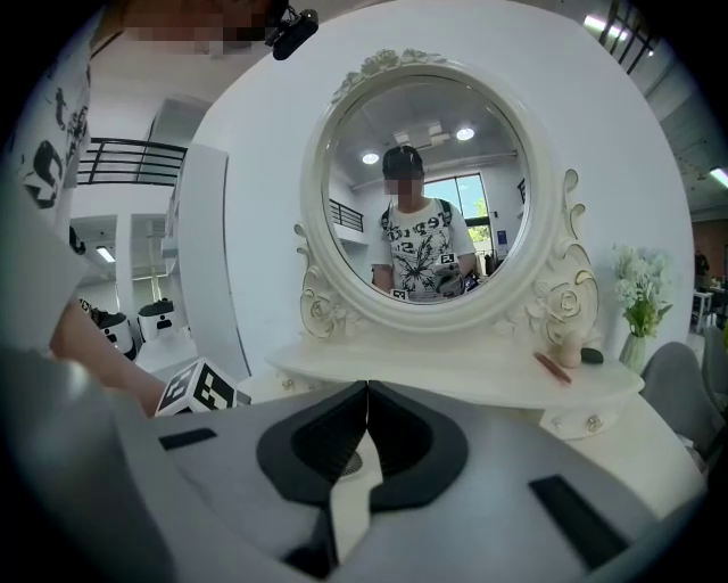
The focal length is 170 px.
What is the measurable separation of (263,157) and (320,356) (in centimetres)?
76.7

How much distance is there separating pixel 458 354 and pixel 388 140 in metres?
0.510

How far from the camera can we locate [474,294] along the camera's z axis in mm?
273

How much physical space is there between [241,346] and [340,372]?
85.5cm

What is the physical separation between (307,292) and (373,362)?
248 millimetres

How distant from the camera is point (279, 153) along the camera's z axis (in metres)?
0.469

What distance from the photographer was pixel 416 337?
0.325 metres

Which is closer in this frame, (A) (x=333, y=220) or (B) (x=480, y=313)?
(B) (x=480, y=313)

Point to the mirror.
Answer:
(427, 188)

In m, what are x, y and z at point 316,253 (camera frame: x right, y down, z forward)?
(-0.118, -0.095, 0.397)

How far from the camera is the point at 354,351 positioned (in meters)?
0.395

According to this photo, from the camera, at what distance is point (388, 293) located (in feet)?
1.207

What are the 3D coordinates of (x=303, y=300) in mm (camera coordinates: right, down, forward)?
(-172, 19, 453)

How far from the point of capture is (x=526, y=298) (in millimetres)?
228

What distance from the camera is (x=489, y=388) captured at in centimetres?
20.3

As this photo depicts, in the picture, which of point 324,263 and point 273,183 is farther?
point 273,183

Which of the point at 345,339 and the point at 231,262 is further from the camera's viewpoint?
the point at 231,262

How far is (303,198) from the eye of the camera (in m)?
0.394
